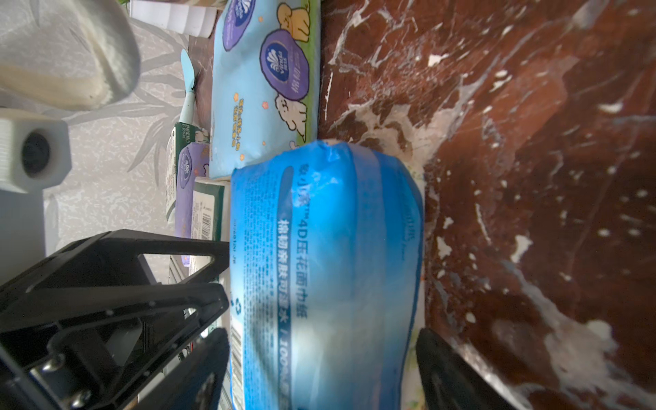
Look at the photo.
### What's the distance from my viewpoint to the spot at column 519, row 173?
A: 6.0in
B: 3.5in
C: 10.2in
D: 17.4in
B

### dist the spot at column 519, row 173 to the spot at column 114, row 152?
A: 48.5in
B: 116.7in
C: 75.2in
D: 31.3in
D

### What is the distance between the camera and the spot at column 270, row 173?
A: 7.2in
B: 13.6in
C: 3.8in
C

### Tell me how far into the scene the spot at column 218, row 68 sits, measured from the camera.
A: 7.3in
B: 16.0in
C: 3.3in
A

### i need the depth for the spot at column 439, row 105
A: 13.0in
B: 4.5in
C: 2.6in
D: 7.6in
B

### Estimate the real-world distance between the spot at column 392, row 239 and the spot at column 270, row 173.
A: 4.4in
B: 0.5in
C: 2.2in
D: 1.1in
C

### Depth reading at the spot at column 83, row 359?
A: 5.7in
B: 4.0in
B

